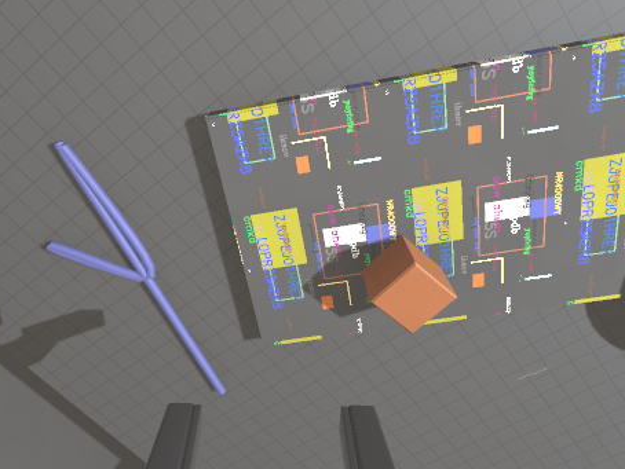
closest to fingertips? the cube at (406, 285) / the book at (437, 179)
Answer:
cube
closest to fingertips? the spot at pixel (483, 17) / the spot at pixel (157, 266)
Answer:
spot at pixel (157, 266)
